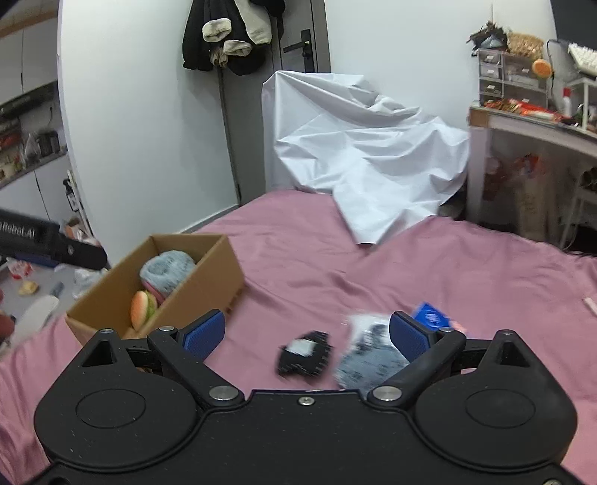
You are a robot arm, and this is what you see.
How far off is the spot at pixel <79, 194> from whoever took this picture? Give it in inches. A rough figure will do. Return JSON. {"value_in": 44}
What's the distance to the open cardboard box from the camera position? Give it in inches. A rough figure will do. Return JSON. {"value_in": 12}
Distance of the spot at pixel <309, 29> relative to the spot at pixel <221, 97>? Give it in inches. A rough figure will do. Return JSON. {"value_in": 29}
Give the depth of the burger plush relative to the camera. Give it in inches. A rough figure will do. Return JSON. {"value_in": 12}
